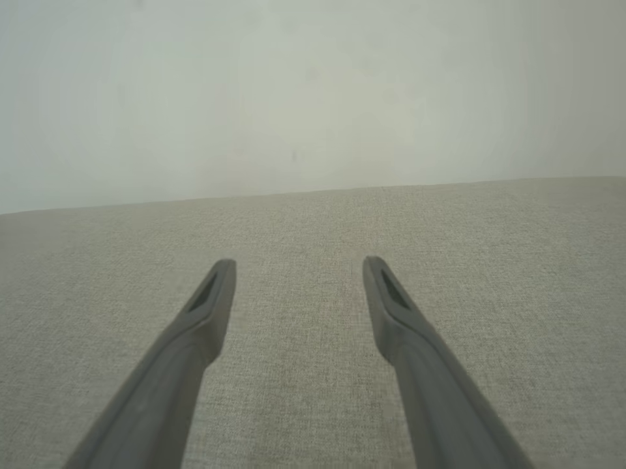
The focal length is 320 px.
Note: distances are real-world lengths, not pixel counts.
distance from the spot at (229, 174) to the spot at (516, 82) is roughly 0.460 metres
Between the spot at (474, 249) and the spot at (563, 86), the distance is 0.373 metres.
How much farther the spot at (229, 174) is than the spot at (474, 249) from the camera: 0.327 metres.
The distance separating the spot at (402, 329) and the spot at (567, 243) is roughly 0.240 metres.
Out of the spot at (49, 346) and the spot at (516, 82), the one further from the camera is the spot at (516, 82).
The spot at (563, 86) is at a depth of 0.450 metres.
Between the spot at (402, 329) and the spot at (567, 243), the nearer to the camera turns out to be the spot at (402, 329).
